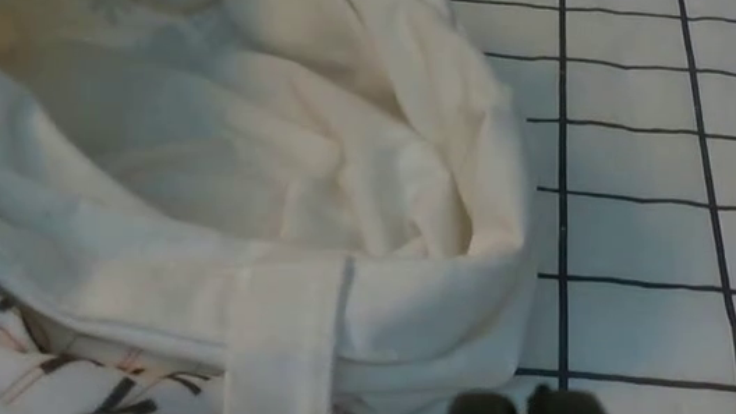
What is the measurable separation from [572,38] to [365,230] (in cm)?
15.1

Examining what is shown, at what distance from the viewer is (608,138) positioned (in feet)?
1.403

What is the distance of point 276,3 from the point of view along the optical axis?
0.406 m

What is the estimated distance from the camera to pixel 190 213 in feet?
1.240

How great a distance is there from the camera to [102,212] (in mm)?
314

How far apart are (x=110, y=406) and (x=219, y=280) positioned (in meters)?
0.039

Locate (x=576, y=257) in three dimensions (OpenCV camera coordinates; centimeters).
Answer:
(6.3, 1.5, 38.2)

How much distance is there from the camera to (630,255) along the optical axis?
38.3 centimetres

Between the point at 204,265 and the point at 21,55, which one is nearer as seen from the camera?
the point at 204,265

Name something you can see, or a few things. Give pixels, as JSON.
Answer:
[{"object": "bag", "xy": [124, 165]}]

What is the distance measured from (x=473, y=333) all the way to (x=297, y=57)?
13.0cm

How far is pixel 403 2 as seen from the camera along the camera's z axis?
376 mm

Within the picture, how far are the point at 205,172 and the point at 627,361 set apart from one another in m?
0.139

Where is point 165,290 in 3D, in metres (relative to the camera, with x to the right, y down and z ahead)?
(-0.047, 0.020, 0.304)

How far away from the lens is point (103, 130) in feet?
1.286

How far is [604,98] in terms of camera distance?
0.445 meters
